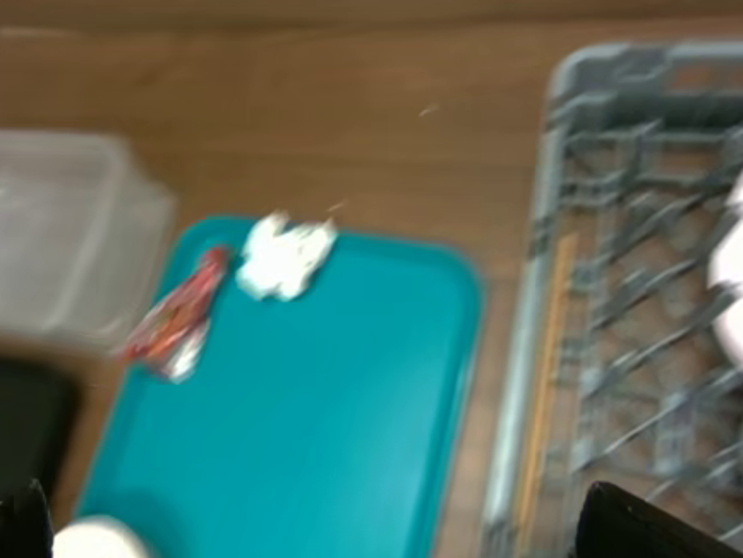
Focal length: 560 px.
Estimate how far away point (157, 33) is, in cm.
69.6
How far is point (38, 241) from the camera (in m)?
0.639
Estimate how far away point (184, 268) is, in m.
0.554
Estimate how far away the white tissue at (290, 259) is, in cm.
52.3
